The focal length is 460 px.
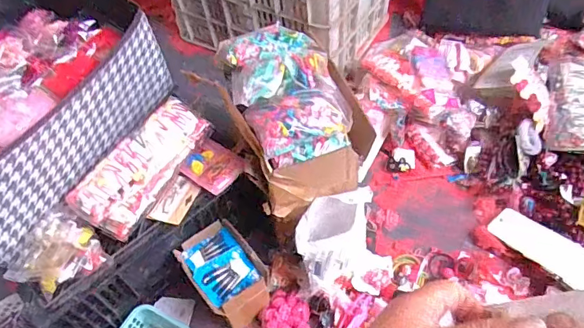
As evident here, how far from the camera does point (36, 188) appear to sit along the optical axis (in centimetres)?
63.4

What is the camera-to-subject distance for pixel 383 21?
121.8 cm

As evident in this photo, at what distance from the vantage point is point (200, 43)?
4.054 ft

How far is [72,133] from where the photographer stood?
2.123 ft

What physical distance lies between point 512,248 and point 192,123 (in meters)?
0.59

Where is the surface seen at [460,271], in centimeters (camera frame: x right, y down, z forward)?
(29.3, 18.8, 79.5)

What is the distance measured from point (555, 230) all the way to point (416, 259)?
26.0 centimetres

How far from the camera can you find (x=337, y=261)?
70.5 cm

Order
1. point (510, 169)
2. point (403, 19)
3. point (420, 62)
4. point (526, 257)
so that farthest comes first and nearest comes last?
point (403, 19)
point (420, 62)
point (510, 169)
point (526, 257)

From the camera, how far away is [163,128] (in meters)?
0.71

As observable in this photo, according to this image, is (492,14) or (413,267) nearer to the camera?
(413,267)

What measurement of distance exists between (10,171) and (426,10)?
3.438 feet

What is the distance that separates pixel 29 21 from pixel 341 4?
0.59 meters

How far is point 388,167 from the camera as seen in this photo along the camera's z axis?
95.7cm

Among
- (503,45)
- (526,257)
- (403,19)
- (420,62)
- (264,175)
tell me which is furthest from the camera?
(403,19)

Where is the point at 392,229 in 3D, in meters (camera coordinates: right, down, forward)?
(0.194, 0.126, 0.877)

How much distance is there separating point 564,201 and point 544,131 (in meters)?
0.14

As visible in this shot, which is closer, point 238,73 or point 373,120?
point 238,73

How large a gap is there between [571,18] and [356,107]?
0.81m

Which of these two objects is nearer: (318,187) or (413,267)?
(318,187)

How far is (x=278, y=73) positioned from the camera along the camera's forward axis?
2.194ft

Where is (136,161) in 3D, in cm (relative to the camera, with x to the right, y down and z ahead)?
(-23.2, -0.3, 68.0)

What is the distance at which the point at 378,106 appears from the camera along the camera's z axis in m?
0.97
